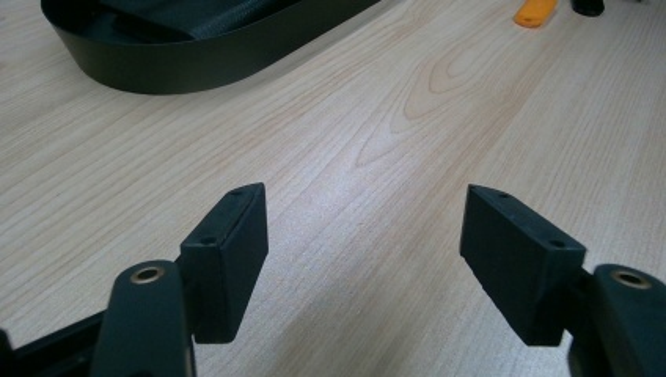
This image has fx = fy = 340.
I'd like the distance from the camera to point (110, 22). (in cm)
About 24.0 centimeters from the camera.

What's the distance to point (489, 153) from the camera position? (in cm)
Roughly 17.6 centimeters.

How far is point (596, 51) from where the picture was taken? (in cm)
It's 23.8 centimeters away.

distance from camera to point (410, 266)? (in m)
0.136 meters from the camera.

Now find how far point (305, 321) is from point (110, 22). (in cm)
Estimated: 25.1 centimeters.

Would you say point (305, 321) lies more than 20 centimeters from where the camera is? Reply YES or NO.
NO.

